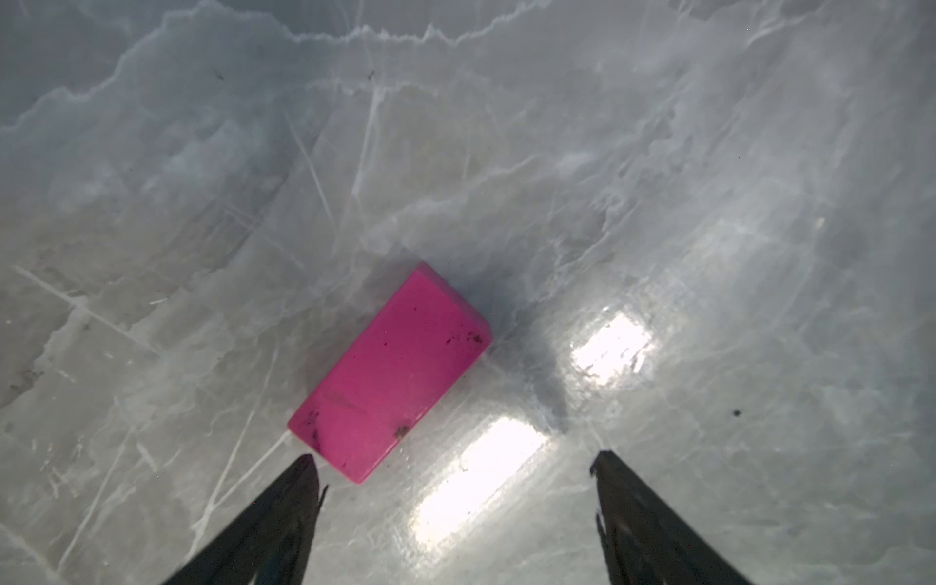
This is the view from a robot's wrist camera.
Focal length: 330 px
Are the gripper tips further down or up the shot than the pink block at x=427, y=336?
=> Down
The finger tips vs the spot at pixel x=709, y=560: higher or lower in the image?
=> Higher
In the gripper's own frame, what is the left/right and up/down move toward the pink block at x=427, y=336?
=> Left: 0.9 centimetres, then up: 3.5 centimetres
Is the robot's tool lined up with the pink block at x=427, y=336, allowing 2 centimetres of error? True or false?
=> False
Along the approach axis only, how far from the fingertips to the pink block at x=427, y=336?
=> Approximately 1.3 centimetres
